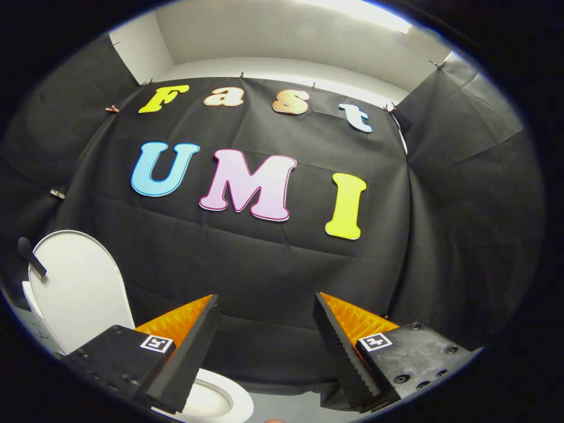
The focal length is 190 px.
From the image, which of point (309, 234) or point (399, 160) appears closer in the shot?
point (309, 234)

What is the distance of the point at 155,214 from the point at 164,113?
28.05 inches

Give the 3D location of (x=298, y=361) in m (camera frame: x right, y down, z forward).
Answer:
(0.079, 0.662, 0.522)

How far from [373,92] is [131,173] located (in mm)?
1649

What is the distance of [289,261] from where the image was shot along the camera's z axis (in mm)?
651

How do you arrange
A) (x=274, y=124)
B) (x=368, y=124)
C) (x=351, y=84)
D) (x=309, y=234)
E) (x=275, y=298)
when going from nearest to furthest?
(x=275, y=298) → (x=309, y=234) → (x=274, y=124) → (x=368, y=124) → (x=351, y=84)

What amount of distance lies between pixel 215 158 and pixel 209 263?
0.47m

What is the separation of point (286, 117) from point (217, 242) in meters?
0.74

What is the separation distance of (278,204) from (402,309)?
762 mm

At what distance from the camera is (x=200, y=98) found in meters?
0.87

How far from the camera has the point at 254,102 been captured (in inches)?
34.58

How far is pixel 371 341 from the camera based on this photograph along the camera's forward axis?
6.5 centimetres

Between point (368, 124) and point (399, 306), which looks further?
point (368, 124)

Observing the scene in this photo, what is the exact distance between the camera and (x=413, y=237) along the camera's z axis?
0.73m

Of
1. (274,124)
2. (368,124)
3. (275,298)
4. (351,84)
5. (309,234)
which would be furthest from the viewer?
(351,84)

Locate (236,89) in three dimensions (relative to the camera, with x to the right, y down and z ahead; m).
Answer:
(-0.257, -0.852, 0.920)

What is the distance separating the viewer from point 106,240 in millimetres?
577

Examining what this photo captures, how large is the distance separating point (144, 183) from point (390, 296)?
47.78 inches

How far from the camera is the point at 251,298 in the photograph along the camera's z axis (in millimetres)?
593

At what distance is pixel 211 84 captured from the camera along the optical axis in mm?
925

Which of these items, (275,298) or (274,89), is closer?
(275,298)

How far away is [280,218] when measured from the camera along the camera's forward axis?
68.5 cm

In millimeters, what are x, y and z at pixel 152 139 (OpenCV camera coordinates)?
(-642, -428, 746)
